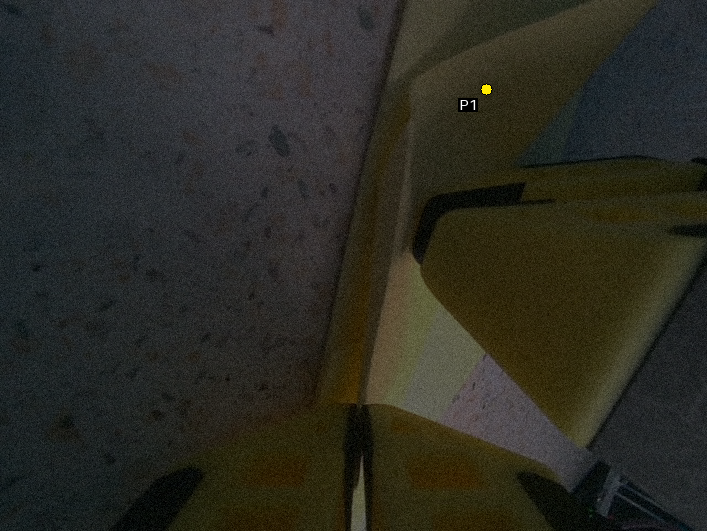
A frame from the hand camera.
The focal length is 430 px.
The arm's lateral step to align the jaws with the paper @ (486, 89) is 2.8 centimetres right.
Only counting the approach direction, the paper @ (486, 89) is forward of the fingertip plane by 3.6 centimetres.
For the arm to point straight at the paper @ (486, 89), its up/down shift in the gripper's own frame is 6.4 centimetres up.
